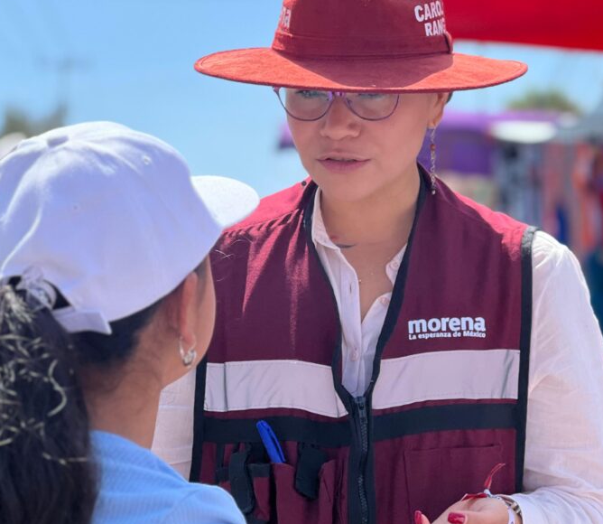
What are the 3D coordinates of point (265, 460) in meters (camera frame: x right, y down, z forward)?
(-0.06, 0.32, 2.00)

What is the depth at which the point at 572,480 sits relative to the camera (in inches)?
79.3

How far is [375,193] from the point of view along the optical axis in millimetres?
2109

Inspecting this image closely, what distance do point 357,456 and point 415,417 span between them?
113 mm

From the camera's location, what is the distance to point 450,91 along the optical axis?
203 centimetres

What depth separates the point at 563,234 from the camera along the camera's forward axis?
8.26 meters

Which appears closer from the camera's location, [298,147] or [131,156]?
[131,156]

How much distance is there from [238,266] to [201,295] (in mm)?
668

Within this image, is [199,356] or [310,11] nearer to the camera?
[199,356]

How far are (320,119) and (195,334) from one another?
72cm

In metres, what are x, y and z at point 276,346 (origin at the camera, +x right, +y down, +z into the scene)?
(-0.04, 0.14, 2.03)

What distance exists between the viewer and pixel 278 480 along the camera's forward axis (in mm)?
1951

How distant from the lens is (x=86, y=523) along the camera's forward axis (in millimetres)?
1239

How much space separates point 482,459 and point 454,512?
0.17 m

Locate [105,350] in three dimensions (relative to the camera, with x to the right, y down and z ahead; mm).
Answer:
(-217, 97, 1345)

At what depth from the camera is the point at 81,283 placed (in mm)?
1287

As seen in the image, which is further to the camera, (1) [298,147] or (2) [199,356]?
(1) [298,147]

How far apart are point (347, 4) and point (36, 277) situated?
98cm

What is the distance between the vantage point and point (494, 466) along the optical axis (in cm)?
200

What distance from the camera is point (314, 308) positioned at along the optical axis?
204cm

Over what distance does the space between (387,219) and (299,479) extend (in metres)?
0.49
